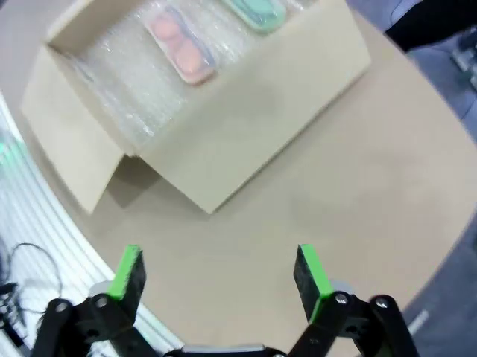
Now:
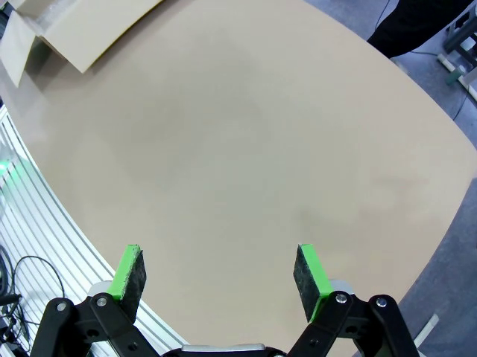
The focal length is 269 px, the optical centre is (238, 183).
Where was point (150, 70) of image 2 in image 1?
[159, 56]
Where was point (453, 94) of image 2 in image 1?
[463, 93]
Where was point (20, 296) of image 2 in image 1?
[16, 284]
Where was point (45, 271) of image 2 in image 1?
[42, 260]
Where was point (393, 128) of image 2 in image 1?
[415, 142]
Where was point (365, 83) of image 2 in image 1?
[392, 91]
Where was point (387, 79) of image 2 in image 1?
[414, 89]
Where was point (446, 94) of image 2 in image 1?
[456, 92]
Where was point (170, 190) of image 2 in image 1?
[178, 193]
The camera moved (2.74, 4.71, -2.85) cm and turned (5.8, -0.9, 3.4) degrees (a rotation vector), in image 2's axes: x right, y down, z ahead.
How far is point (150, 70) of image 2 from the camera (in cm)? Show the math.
Same point in image 1: (159, 56)
Lens distortion: too large to triangulate
Depth ≈ 42.8 cm
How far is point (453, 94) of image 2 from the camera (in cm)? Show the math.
Same point in image 1: (463, 93)
Lens distortion: too large to triangulate
Depth ≈ 127.5 cm
